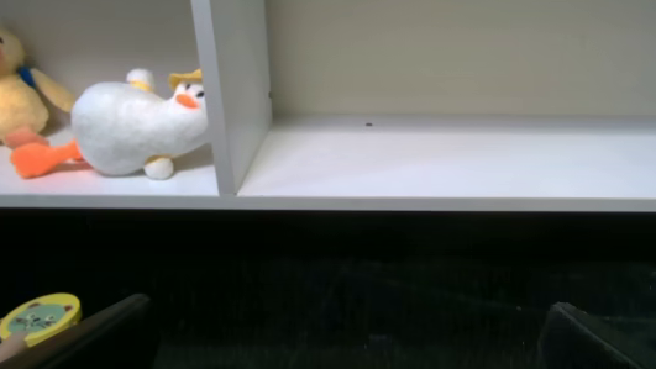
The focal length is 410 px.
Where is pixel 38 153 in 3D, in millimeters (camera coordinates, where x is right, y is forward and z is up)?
(-242, 351, 26)

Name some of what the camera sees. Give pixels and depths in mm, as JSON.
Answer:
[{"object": "rattle drum", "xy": [32, 321], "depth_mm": 306}]

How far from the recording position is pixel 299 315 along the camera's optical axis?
0.323 metres

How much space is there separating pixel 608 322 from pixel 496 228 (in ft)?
0.420

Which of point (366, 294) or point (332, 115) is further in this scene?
point (332, 115)

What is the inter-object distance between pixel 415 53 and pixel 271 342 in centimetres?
32.7

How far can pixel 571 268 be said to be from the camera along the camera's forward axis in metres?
0.352

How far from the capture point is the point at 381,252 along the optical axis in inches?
15.10

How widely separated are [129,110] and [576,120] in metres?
0.467

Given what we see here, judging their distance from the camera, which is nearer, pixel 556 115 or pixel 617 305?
pixel 617 305

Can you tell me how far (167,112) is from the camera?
13.35 inches

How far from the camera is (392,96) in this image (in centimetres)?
46.5

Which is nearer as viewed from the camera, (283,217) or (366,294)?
(366,294)

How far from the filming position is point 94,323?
8.2cm

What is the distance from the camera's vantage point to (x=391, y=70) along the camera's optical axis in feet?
1.478

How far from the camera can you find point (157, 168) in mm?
345

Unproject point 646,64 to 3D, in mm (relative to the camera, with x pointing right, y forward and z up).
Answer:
(361, 435, 136)

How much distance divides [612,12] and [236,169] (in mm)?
422
